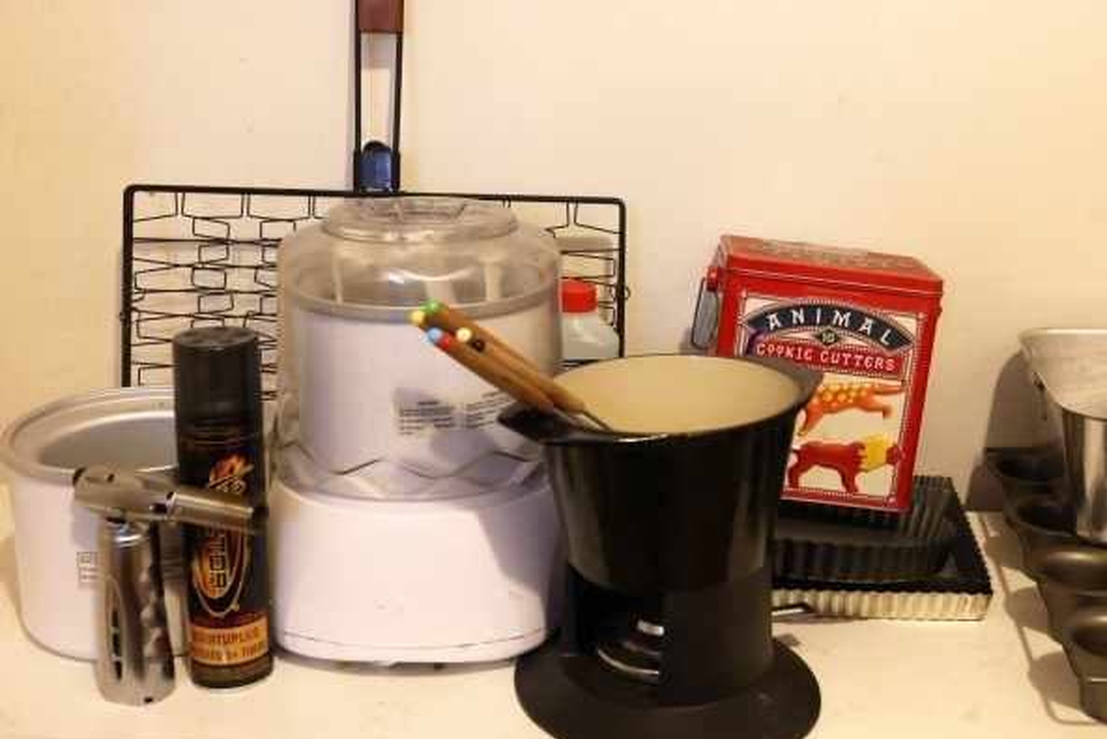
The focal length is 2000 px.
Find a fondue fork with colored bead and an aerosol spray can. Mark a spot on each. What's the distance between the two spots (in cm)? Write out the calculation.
Fondue fork with colored bead: at (500, 363), depth ≈ 107.7 cm
Aerosol spray can: at (225, 470), depth ≈ 115.8 cm
Offset across the image ≈ 18.0 cm
Depth offset = 115.8 − 107.7 = 8.1 cm
Total distance = √(offset across the image² + depth offset²) = √(18.0² + 8.1²) = 19.7 cm
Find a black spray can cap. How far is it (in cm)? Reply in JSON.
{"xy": [217, 375], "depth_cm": 114.3}
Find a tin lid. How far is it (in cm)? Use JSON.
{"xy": [829, 264], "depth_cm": 131.4}
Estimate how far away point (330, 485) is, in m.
1.193
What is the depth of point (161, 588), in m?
1.169
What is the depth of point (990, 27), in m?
1.384
